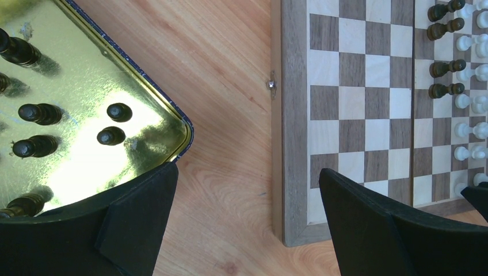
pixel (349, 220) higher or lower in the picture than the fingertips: Lower
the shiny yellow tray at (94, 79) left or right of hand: Left
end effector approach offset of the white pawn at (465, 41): 173mm
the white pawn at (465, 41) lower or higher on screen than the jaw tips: Higher
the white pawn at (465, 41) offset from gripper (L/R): 230mm right
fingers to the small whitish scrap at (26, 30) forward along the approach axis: 82mm
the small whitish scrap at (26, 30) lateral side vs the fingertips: Left
